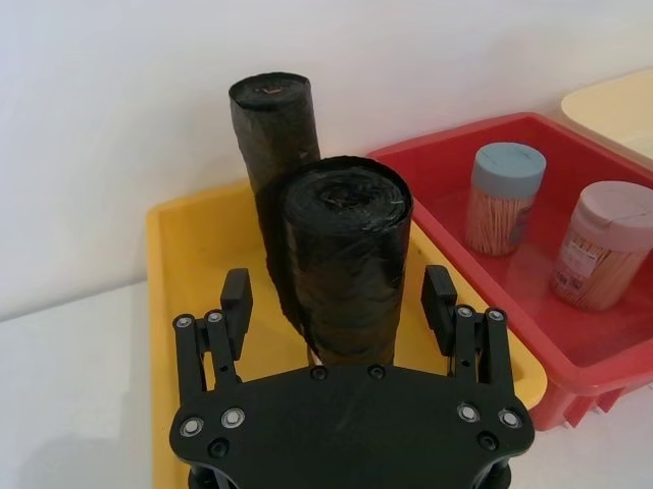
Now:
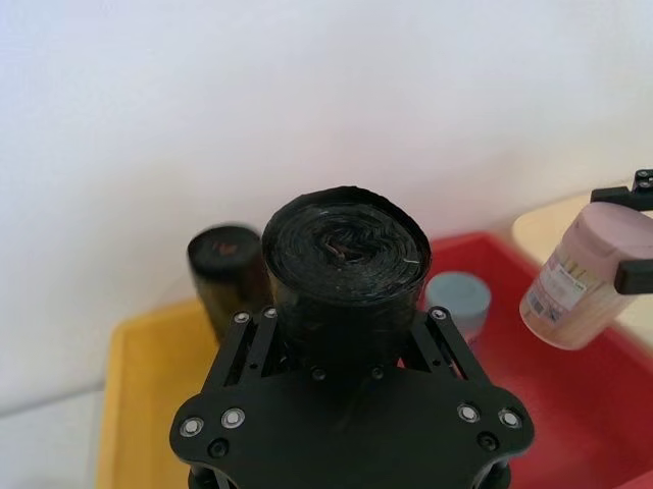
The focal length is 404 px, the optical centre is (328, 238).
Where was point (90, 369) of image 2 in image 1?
[123, 260]
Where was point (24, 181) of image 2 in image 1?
[40, 30]
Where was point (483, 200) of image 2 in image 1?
[525, 82]
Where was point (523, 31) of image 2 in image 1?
out of view
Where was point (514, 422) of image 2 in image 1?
on the gripper
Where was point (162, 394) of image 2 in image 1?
[200, 281]
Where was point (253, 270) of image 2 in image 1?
[302, 107]
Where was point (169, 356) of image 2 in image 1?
[204, 243]
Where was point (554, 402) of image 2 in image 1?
hidden
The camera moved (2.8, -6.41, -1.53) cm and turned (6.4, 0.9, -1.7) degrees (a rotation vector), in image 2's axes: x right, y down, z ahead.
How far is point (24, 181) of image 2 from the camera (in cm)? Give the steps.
Match in image 1: (40, 30)
Lens distortion: small
Corrected for the turn = (40, 30) rotated by (-6.4, -0.9, 1.7) degrees = (51, 74)
Parallax in y = 74 - 181 = -107 px
Pixels from centre = 74 - 238 = -164 px
Depth = (focal length * move down - pixels from centre * move ahead) / parallax = (404 * (-6.41) - (-164) * (-1.53)) / (-107) = (-2589.64 - 250.92) / (-107) = -2840.56 / (-107) = 26.5 cm
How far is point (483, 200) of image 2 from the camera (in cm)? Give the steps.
Match in image 1: (525, 82)
Lens distortion: small
Corrected for the turn = (525, 82) rotated by (-6.4, -0.9, 1.7) degrees = (514, 138)
Parallax in y = 138 - 200 = -62 px
Pixels from centre = 138 - 238 = -100 px
Depth = (focal length * move down - pixels from centre * move ahead) / parallax = (404 * (-6.41) - (-100) * (-1.53)) / (-62) = (-2589.64 - 153) / (-62) = -2742.64 / (-62) = 44.2 cm
